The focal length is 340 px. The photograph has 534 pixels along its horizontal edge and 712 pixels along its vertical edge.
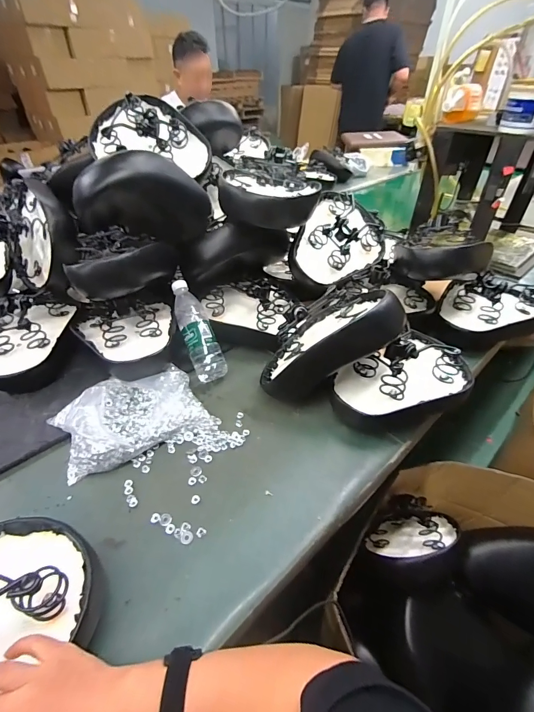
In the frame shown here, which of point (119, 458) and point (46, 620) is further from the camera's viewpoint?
point (119, 458)

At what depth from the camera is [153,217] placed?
741 millimetres

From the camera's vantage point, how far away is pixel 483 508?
826mm

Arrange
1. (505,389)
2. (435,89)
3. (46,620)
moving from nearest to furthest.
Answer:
1. (46,620)
2. (435,89)
3. (505,389)

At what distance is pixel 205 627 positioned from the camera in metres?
0.411

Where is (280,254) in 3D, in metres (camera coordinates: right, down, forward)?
(0.036, -0.267, 0.887)

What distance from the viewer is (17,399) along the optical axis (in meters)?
0.663

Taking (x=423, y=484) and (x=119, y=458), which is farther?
(x=423, y=484)

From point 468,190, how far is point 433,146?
368 millimetres

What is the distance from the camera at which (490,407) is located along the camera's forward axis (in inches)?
63.29

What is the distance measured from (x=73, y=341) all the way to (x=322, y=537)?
60.0 centimetres

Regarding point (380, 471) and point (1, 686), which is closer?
point (1, 686)

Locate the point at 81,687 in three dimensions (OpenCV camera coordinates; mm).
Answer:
(-161, 288, 293)

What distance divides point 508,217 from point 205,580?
1.518 meters

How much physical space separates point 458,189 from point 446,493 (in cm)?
113.9

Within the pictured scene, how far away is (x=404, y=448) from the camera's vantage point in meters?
0.596

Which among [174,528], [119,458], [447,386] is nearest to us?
[174,528]

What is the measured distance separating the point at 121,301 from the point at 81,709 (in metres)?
0.560

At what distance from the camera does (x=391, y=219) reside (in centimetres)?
232.4

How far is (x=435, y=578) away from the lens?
70.3 cm

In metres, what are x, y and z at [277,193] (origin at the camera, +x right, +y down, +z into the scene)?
(0.023, -0.345, 0.716)

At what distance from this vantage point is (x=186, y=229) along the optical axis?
2.653ft

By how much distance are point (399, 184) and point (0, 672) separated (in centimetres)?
260.1
